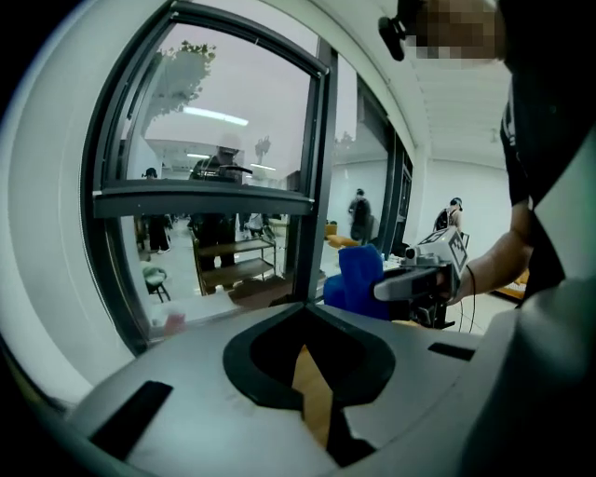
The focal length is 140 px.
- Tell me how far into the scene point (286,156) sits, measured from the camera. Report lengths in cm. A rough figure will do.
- 60 cm.
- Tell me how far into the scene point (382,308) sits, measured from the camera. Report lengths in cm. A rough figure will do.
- 15 cm.
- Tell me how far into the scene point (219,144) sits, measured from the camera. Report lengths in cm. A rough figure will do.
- 41 cm.
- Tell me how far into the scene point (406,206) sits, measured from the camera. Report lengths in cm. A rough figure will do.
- 224 cm.
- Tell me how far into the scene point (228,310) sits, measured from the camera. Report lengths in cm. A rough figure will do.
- 73 cm.
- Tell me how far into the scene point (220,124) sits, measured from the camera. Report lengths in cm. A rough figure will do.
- 39 cm.
